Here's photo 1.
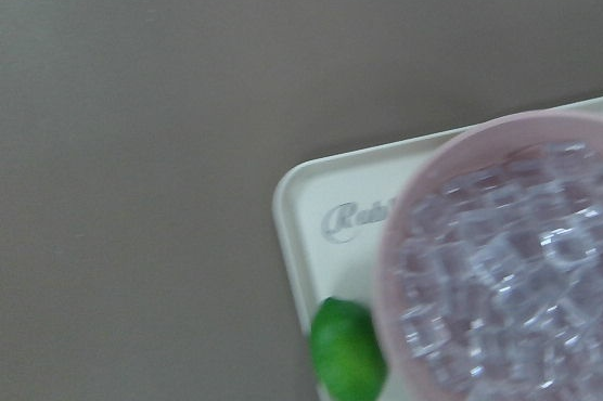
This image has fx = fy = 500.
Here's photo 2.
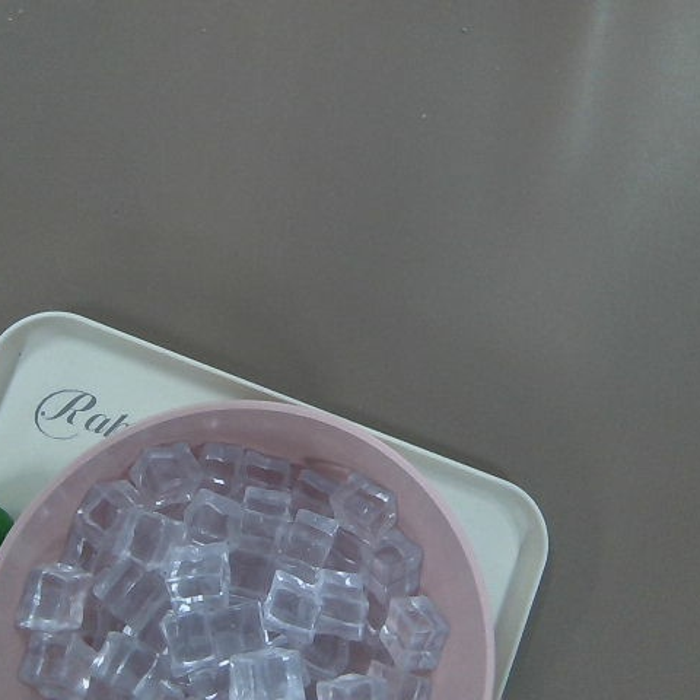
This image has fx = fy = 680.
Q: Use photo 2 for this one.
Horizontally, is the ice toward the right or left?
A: left
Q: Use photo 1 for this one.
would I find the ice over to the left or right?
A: right
